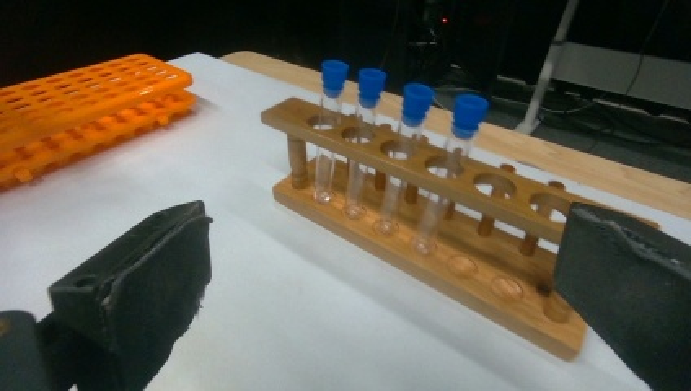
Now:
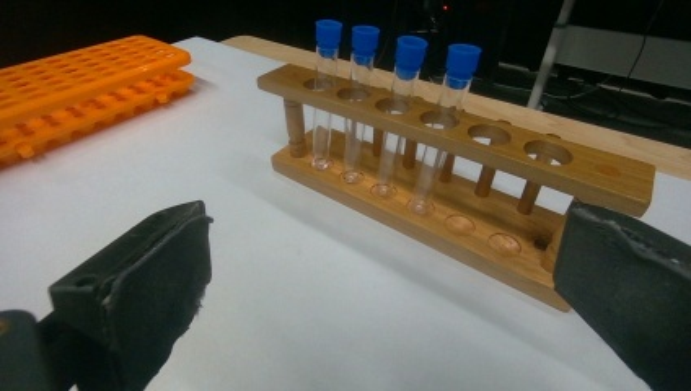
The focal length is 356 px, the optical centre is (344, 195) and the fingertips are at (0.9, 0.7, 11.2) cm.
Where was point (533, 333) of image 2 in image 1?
[537, 384]
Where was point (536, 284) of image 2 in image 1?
[539, 332]
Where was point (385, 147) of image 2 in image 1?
[389, 181]
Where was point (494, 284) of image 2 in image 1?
[497, 330]
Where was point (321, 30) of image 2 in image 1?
[328, 72]
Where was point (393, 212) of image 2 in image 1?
[395, 251]
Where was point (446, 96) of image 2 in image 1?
[452, 143]
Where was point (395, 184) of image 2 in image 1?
[397, 221]
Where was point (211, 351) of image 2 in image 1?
out of view
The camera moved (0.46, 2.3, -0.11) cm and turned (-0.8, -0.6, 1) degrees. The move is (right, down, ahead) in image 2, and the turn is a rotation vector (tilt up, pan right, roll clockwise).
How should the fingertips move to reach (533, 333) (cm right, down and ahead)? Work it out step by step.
Same point in image 1: (537, 384)
Lens distortion: small
Without the rotation = (537, 384) rotated by (0.8, 0.6, -1) degrees = (544, 375)
Shift in y = 375 − 333 = 42 px
Pixels from centre = 375 − 195 = 180 px
Depth = (focal length × move down − pixels from centre × move ahead) ÷ shift = (356 × 2.3 − 180 × (-0.11)) ÷ 42 = (818.8 − (-19.8)) ÷ 42 = 838.6 ÷ 42 = 20.0 cm
Right of the camera ≈ 10.7 cm
Down from the camera ≈ 7.9 cm
Offset = (right, down, depth) − fingertips = (10.7, 7.9, 20.0) − (0.9, 0.7, 11.2) = (9.8, 7.2, 8.8) cm
Is that point where the fingertips would close? no
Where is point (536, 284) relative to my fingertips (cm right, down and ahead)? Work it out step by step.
Same point in image 1: (539, 332)
Lens distortion: small
Without the rotation = (539, 332) rotated by (0.8, 0.6, -1) degrees = (545, 324)
Shift in y = 324 − 284 = 40 px
Pixels from centre = 324 − 195 = 129 px
Depth = (focal length × move down − pixels from centre × move ahead) ÷ shift = (356 × 2.3 − 129 × (-0.11)) ÷ 40 = (818.8 − (-14.19)) ÷ 40 = 832.99 ÷ 40 = 20.8 cm
Right of the camera = (x − centre x) × depth ÷ focal length = (536 − 344) × 20.8 ÷ 356 = 11.2 cm
Down from the camera = (y − centre y) × depth ÷ focal length = (284 − 195) × 20.8 ÷ 356 = 5.2 cm
Offset = (right, down, depth) − fingertips = (11.2, 5.2, 20.8) − (0.9, 0.7, 11.2) = (10.3, 4.5, 9.6) cm
Is that point where the fingertips would close? no
